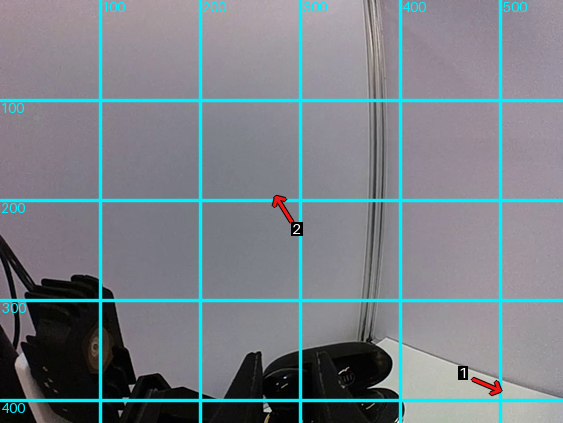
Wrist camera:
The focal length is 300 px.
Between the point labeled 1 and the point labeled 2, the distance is 626 mm.
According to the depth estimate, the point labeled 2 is 545 mm from the camera.
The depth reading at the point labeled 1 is 438 mm.
